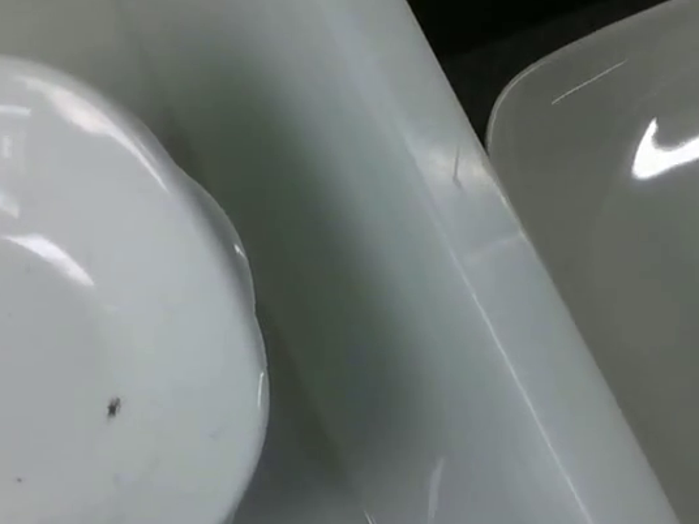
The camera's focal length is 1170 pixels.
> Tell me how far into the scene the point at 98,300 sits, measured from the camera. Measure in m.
0.27m
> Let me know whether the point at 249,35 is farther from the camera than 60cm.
no
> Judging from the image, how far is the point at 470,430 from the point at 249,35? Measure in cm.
11cm
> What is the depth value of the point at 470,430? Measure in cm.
28cm
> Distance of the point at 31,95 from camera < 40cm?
yes
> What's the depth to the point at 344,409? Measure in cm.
36cm
